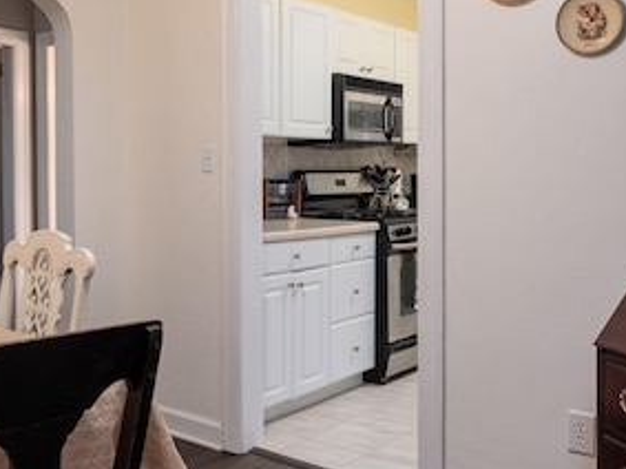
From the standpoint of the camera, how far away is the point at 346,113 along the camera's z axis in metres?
4.59

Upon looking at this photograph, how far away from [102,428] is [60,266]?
73cm

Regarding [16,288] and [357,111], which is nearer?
[16,288]

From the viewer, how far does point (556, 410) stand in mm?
2459

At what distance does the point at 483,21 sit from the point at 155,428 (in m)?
1.73

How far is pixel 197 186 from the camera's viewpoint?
3.30m

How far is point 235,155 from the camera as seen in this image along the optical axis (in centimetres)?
317

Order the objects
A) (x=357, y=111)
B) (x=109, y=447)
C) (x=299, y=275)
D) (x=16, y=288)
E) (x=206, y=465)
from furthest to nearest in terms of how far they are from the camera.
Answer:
(x=357, y=111) → (x=299, y=275) → (x=206, y=465) → (x=16, y=288) → (x=109, y=447)

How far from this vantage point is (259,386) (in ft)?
11.0

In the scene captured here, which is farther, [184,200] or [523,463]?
[184,200]

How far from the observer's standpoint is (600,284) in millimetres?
2357

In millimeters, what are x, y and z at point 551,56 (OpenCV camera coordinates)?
(754, -572, 2388)

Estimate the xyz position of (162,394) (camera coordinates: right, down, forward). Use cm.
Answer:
(-72, 76, 351)

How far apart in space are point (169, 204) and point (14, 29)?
1533 millimetres

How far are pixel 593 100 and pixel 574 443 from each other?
1067 millimetres

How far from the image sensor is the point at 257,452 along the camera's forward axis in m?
3.27

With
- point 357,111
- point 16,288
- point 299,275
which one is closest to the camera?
point 16,288

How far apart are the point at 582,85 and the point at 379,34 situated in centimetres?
283

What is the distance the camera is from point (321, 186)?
189 inches

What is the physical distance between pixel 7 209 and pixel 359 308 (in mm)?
2114

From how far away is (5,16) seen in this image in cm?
392

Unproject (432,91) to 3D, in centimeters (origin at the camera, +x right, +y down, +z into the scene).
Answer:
(41, -51, 261)
